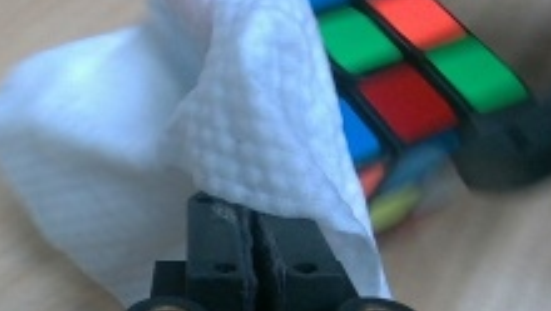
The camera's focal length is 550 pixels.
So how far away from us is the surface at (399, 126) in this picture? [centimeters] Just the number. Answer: 11.2
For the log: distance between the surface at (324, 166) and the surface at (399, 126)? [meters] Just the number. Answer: 0.028
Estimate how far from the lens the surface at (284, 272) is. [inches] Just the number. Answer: 2.8
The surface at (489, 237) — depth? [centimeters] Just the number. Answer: 17.0
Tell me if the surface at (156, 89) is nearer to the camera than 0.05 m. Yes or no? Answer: no
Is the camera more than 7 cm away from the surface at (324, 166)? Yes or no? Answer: yes
